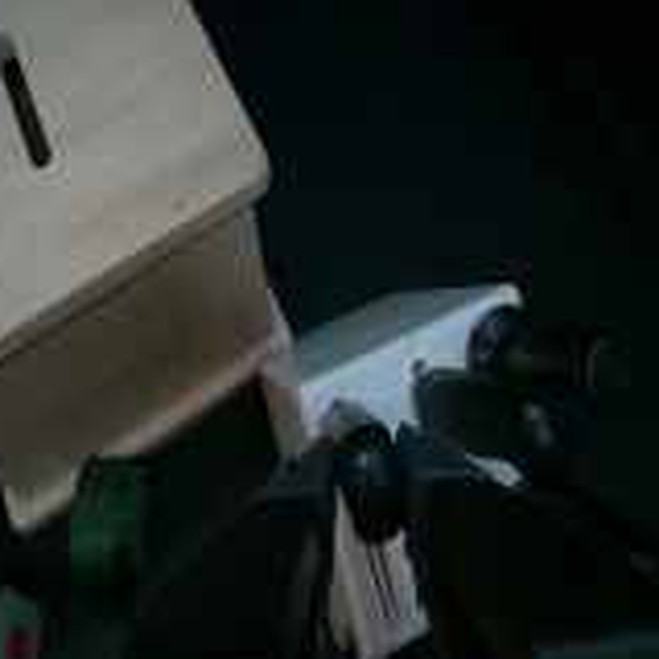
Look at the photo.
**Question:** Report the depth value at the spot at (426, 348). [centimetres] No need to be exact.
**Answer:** 18

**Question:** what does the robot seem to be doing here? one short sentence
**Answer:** it seems to be working a black-tipped lever or knob on a white box.

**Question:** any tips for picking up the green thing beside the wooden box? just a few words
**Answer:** grip it gently by its sides

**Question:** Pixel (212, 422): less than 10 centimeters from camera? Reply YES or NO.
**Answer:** NO.

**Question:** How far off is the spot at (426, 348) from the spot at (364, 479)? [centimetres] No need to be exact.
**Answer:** 6

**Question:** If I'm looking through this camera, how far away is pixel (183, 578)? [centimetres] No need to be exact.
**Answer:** 9

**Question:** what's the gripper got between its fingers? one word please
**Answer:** knob

